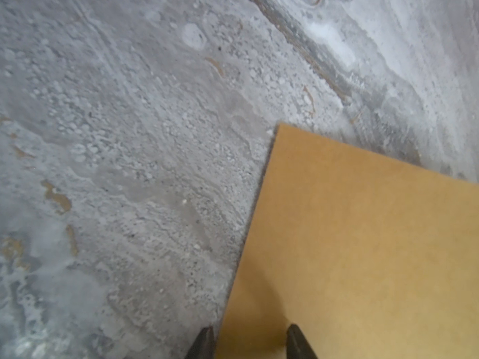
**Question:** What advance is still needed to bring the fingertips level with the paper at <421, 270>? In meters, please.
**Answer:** About 0.027 meters.

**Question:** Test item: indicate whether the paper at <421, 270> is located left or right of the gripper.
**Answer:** Right.

